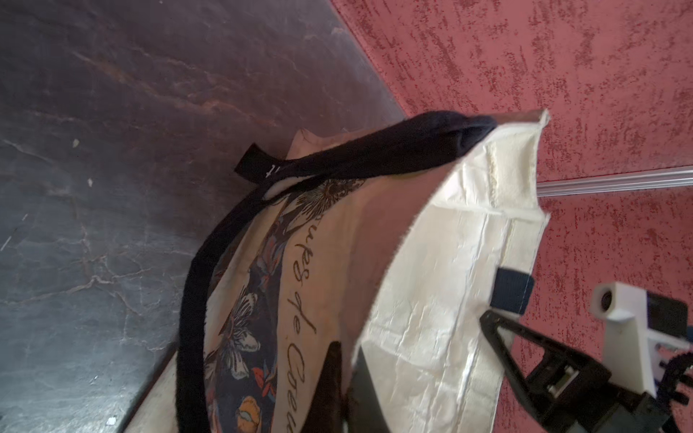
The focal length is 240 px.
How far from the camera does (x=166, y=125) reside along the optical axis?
234mm

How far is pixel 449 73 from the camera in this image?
20.18 inches

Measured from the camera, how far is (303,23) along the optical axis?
0.370 meters

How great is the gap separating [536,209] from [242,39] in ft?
1.216

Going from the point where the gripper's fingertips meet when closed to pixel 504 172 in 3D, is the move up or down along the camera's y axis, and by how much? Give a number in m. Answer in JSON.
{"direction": "up", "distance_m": 0.084}

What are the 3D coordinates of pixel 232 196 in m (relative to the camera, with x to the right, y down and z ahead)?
(-0.128, -0.019, 0.278)

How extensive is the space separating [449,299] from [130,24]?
1.313 ft

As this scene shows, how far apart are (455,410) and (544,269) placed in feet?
2.203

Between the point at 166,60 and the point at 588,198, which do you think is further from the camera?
the point at 588,198

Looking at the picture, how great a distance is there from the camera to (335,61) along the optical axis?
16.54 inches

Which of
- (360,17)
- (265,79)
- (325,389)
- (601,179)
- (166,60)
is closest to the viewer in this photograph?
(325,389)

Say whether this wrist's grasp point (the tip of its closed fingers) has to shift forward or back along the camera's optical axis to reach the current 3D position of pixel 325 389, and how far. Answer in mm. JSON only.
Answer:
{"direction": "back", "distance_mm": 26}

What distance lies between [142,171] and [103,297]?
10.3 cm

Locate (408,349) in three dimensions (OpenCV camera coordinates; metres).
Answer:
(0.068, 0.134, 0.257)

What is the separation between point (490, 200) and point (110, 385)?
37.0 centimetres

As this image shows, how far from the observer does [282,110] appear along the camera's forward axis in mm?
335

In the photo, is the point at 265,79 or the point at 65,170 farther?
the point at 265,79

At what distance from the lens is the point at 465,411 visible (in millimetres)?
243

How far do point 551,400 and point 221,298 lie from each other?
300 millimetres

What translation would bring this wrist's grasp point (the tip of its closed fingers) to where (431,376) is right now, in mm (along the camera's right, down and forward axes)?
(90, 105, 153)

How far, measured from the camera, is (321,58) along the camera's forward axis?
0.396 meters

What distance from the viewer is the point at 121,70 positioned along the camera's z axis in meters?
0.211

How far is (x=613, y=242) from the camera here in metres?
0.644

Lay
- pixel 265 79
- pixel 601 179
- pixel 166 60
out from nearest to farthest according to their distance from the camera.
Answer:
pixel 166 60
pixel 265 79
pixel 601 179

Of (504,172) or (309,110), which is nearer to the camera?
(504,172)

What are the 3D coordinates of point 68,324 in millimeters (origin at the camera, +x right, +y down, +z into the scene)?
(-209, 78, 183)

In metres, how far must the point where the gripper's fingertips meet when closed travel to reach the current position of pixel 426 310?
0.201
